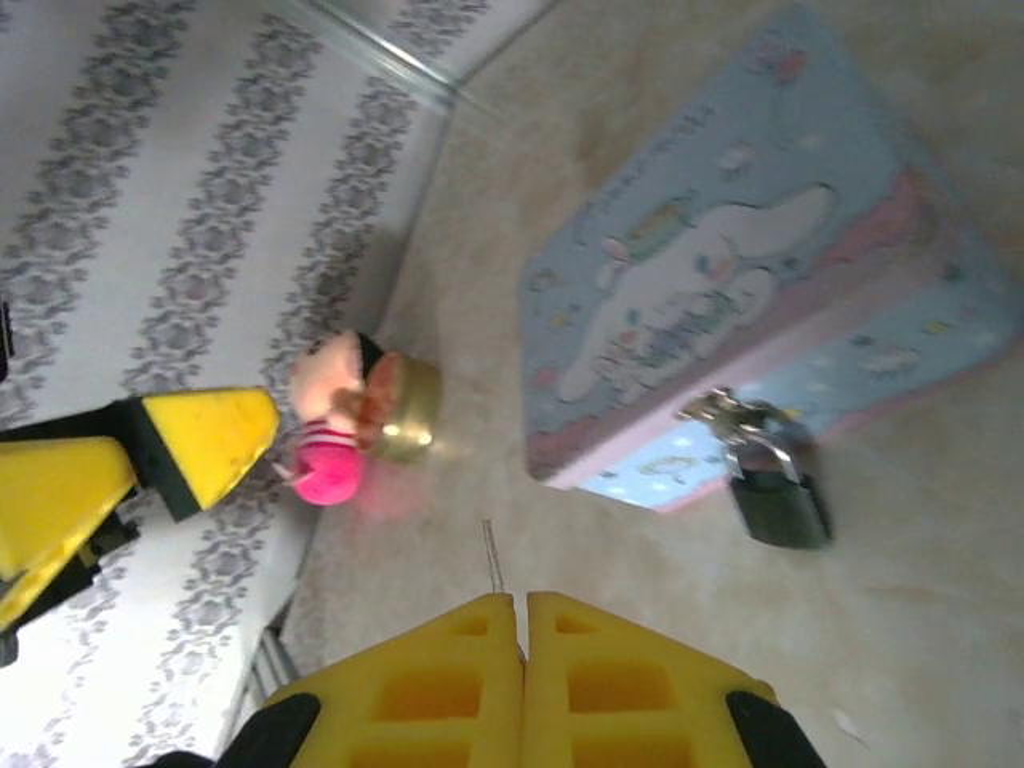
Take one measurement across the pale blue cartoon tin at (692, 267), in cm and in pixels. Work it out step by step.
Physical span ~ 14.0 cm
Endpoints: (616, 174), (826, 431)
Span in the image = sqrt((826 - 616)**2 + (431 - 174)**2) = 332 px
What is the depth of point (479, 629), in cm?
8.0
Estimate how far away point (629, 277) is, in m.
0.255
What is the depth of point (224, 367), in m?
0.735
